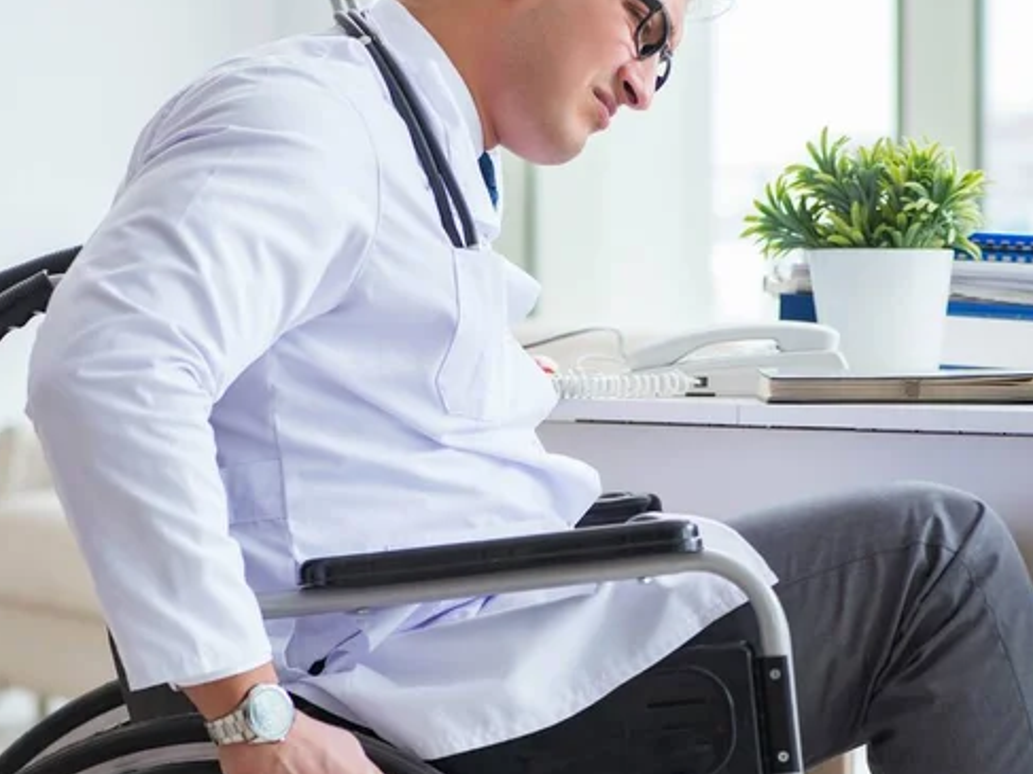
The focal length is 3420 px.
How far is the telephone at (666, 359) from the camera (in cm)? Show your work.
Edges: (537, 359), (841, 353)
Physical span parallel to the image plane ≈ 29.5 cm
Apparent span = √((841 - 537)² + (359 - 353)²) = 304 px
Depth = focal length × physical span / apparent span = 3420 × 29.5 / 304 = 331.9 cm
